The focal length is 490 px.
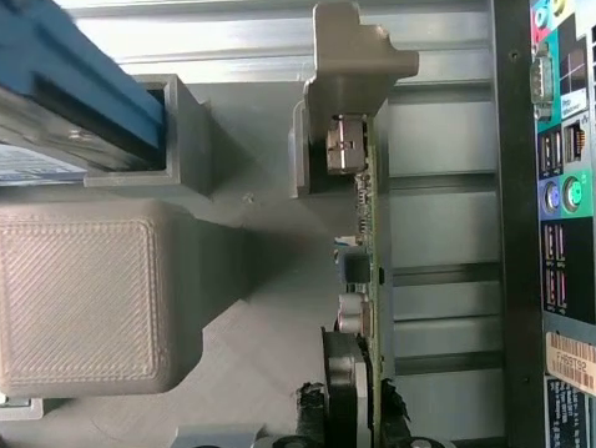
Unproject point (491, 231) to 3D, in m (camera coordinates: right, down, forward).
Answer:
(0.087, 0.003, 0.215)

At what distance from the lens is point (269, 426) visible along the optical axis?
0.210 m

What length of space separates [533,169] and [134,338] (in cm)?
18.0

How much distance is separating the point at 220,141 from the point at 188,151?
0.030 meters

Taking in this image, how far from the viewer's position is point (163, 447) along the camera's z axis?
209 millimetres

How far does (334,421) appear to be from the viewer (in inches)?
5.09

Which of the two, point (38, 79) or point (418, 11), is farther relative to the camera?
point (418, 11)

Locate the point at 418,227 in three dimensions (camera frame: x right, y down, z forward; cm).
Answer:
(5.4, 0.2, 21.7)

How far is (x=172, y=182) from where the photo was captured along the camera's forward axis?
17.7cm

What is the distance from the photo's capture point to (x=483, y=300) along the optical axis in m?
0.214

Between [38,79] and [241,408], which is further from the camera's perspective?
[241,408]

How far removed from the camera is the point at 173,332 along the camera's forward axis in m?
0.075

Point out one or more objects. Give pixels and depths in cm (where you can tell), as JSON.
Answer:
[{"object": "gpu", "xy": [363, 255]}, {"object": "blue-labelled hard drive", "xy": [4, 91], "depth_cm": 9.5}, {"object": "grey printed tray", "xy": [104, 297], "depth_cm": 7.2}]

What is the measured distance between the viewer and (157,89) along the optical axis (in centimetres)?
17.7

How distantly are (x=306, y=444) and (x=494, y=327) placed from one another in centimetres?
14.0

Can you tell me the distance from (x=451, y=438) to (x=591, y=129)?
5.56 inches

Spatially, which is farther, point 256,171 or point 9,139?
point 256,171

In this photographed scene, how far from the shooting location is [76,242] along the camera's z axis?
7.3cm
